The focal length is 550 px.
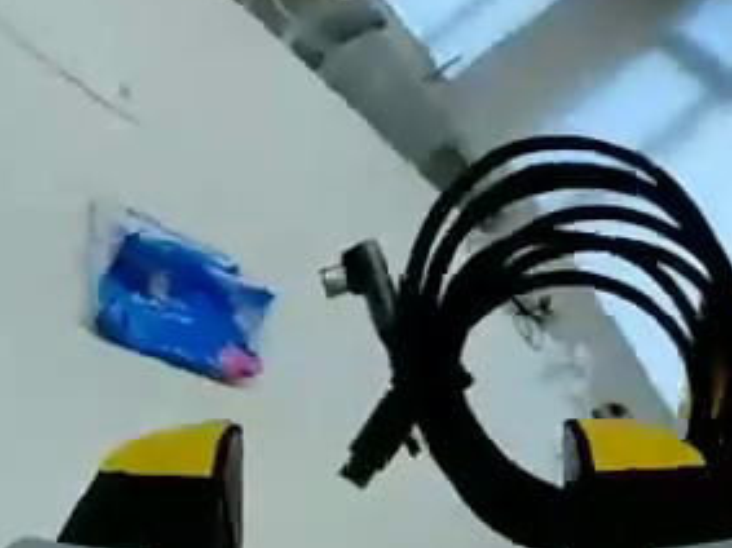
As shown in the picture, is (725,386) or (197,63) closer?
(725,386)

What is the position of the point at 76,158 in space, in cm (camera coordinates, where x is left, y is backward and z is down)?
(20.1, -33.3, -7.1)

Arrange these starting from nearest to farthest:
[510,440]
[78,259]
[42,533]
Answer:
[42,533]
[78,259]
[510,440]

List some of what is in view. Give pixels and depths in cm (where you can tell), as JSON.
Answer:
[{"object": "black coiled cable", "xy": [554, 306]}, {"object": "small blue packet", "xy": [177, 303], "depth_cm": 33.9}]

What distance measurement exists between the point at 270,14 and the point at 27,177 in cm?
229.3

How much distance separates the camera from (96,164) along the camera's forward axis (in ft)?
1.154

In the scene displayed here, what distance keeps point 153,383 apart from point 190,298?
7.3cm

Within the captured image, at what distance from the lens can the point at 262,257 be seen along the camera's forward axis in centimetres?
48.8

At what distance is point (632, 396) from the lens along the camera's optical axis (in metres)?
2.022

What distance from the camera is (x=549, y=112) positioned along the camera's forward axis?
2.736m

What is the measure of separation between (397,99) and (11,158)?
1.331 metres

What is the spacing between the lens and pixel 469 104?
120.72 inches

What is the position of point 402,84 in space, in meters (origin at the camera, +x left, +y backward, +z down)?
(-0.100, -1.485, -0.538)

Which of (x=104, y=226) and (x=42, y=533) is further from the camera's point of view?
(x=104, y=226)

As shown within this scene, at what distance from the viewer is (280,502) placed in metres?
0.319

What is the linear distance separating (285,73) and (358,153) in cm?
20.5

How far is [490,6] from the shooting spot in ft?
10.783

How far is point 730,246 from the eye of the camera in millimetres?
1969
